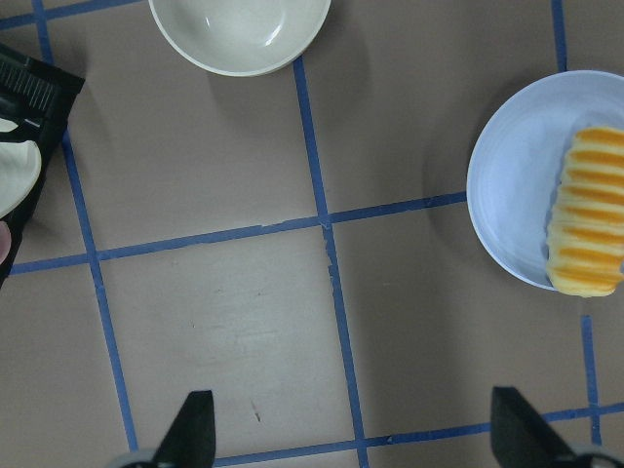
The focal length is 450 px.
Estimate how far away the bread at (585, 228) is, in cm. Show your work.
Physical size: about 15.1 cm
Edge pixels: (585, 129), (585, 296)
Size in pixels = 296 - 129 = 167 px
Depth = focal length * physical size / size in pixels = 450 * 15.1 / 167 = 40.7 cm
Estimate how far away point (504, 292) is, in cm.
45.3
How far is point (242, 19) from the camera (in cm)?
42.2
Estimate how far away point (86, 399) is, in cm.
48.3
